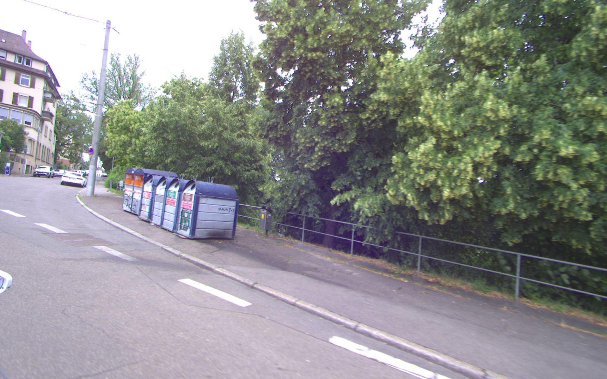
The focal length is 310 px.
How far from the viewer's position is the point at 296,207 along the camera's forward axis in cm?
1015

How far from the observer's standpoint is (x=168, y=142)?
563 inches

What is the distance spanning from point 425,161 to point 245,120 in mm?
12671

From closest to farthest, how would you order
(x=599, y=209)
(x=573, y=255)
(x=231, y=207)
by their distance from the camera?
1. (x=599, y=209)
2. (x=573, y=255)
3. (x=231, y=207)

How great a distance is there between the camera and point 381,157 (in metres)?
9.27

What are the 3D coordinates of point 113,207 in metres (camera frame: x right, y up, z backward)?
(-9.42, -0.47, -15.38)

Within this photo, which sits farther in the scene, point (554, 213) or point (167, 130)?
point (167, 130)

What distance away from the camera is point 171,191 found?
10.2 metres

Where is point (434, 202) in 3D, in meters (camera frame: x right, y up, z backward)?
(2.69, -0.10, -6.49)

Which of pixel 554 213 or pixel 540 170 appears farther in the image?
pixel 554 213

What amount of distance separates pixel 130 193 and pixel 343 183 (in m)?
9.80

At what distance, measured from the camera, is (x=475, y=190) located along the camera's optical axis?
6.07m

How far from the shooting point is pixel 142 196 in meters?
11.9

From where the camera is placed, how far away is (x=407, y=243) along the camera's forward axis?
9.32 metres

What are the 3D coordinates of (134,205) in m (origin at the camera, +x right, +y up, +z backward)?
(-7.17, -0.30, -13.12)

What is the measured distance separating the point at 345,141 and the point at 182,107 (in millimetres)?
10305

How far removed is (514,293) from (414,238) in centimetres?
243

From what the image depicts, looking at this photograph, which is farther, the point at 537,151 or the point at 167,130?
the point at 167,130

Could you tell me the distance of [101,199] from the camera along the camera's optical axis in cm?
1933

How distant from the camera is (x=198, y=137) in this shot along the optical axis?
15.5 meters

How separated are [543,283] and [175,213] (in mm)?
9869

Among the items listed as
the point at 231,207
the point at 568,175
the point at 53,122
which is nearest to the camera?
the point at 568,175

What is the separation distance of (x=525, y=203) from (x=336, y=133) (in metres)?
4.91
